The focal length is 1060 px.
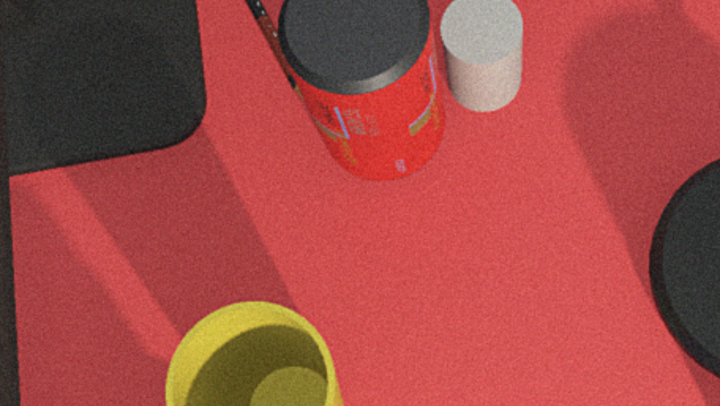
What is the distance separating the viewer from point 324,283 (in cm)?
54.5

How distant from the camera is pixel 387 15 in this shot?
0.45 meters

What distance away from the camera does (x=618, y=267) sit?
0.53m

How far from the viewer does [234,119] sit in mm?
579

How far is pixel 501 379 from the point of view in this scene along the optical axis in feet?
1.70

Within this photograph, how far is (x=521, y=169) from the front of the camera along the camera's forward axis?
0.55 m

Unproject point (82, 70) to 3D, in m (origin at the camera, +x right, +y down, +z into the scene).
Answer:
(-0.152, -0.073, 0.589)

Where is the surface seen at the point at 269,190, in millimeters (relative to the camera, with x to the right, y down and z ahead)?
(-48, -7, 564)

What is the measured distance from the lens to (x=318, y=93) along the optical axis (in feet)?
1.49

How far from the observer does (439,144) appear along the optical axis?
554 millimetres

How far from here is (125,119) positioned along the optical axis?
57.7cm
